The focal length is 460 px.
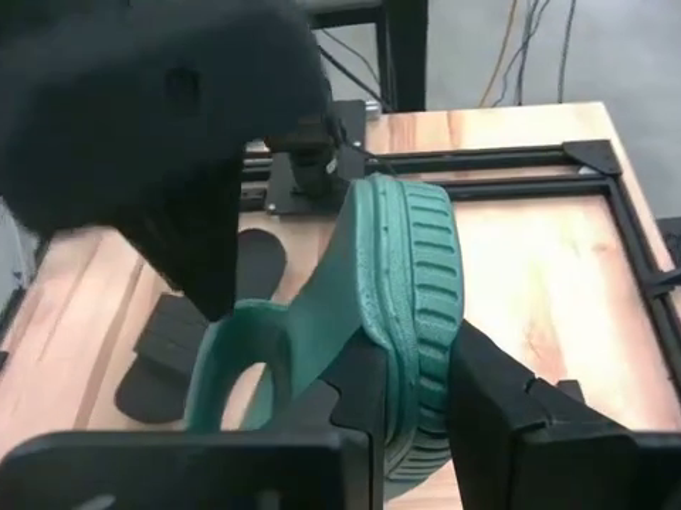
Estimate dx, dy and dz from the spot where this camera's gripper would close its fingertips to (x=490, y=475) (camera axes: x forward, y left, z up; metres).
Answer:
(-0.041, -0.005, -0.014)

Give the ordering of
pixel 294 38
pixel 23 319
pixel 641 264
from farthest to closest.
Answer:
pixel 23 319 > pixel 641 264 > pixel 294 38

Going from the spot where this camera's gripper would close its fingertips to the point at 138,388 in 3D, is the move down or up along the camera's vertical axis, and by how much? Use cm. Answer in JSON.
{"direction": "down", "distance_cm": 11.5}

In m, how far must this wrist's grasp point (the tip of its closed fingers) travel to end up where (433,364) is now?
0.021

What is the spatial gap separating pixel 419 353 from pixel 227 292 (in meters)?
0.099

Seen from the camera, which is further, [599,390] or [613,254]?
[613,254]

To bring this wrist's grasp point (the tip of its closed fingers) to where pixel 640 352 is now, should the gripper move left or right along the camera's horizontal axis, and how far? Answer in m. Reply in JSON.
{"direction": "right", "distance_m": 0.284}

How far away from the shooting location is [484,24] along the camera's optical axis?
2.395 metres

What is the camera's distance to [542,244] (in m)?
0.533

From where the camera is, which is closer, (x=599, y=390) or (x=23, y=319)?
(x=599, y=390)

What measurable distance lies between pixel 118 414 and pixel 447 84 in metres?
2.042

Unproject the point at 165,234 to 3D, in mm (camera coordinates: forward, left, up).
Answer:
(141, 52, 6)

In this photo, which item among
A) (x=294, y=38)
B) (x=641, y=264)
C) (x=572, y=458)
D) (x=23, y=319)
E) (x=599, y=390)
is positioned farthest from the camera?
(x=23, y=319)

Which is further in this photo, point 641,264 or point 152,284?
point 152,284

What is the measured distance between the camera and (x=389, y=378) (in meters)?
0.087

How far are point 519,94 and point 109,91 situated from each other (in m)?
2.235

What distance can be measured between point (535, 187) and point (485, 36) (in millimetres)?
2107

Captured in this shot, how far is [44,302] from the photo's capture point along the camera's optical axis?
58.2 centimetres

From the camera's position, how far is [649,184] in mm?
1666

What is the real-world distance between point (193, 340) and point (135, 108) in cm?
41.9

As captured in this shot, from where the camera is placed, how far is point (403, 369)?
8.7 cm

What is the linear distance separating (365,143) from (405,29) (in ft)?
1.050

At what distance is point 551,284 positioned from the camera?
0.501 m

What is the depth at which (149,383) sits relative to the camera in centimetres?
47.2

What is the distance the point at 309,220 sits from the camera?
1.979ft

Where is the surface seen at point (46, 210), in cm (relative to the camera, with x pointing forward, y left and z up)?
(7.2, 4.4, 0.7)

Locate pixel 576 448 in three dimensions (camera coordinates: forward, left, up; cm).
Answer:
(4.4, -2.3, -1.9)
